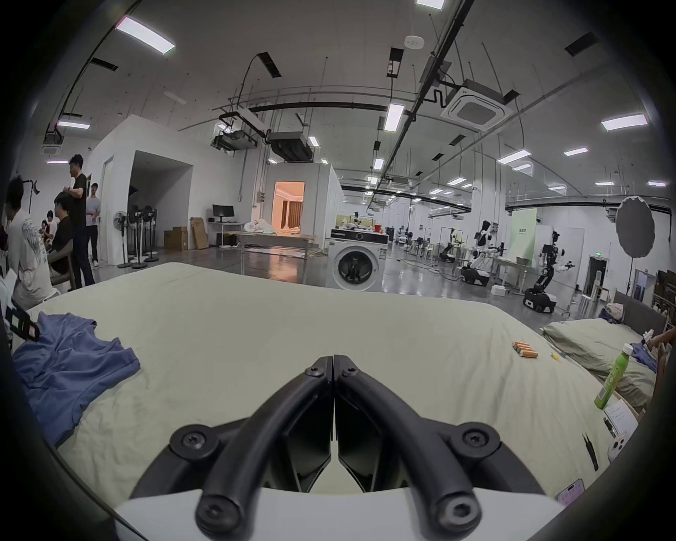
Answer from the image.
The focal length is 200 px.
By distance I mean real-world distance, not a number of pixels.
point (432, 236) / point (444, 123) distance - 4.53 m
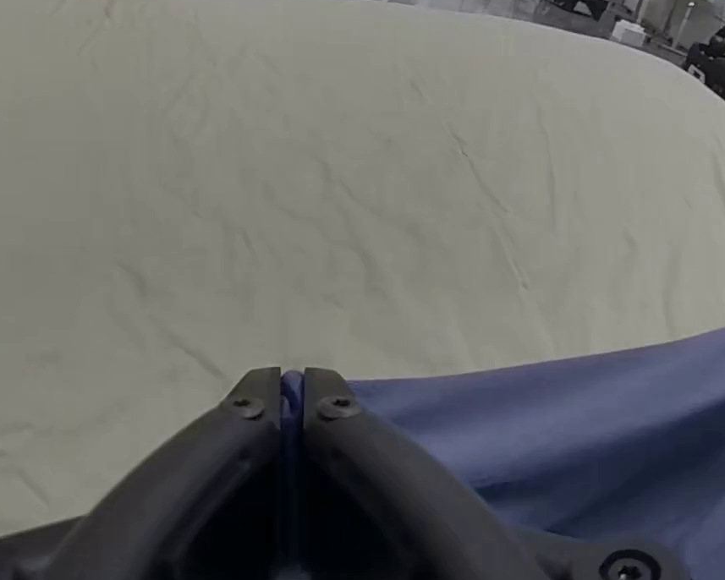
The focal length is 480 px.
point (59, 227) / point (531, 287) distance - 0.37 m
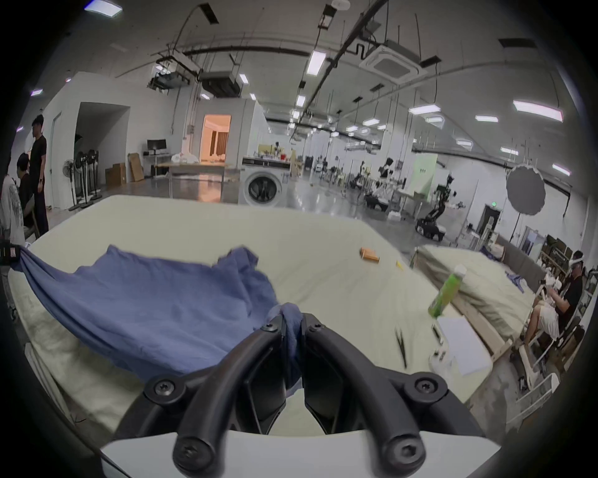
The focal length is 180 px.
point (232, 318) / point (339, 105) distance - 9.71 m
